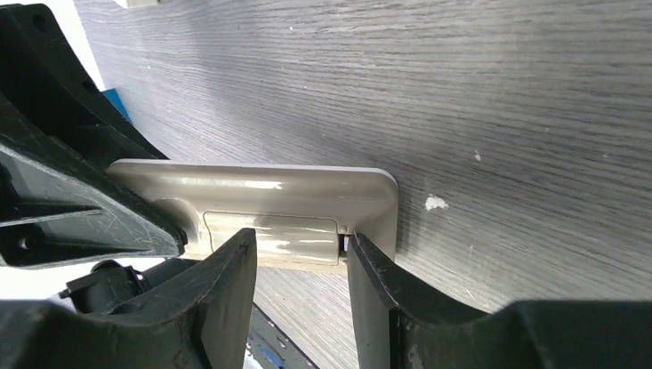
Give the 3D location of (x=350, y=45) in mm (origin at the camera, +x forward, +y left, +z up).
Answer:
(147, -9, 52)

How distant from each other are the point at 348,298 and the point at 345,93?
120 millimetres

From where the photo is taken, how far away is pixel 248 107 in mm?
229

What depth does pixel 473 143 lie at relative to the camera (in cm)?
12.2

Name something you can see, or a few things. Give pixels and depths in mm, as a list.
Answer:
- battery cover [271,235]: 151 mm

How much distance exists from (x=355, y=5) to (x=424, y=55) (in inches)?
1.33

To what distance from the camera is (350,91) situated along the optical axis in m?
0.157

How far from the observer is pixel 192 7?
0.783ft

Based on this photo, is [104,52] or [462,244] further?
[104,52]

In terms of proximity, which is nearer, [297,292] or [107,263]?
[297,292]

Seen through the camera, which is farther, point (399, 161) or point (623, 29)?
point (399, 161)

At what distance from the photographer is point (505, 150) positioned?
0.375 feet

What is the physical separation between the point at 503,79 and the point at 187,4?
0.209 metres

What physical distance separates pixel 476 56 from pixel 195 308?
0.098 meters

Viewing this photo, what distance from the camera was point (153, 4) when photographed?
0.274 meters

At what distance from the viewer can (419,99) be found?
13.2 cm

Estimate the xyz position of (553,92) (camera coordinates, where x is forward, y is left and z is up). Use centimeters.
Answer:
(9.9, -5.7, 2.3)

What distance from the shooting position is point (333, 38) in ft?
0.501
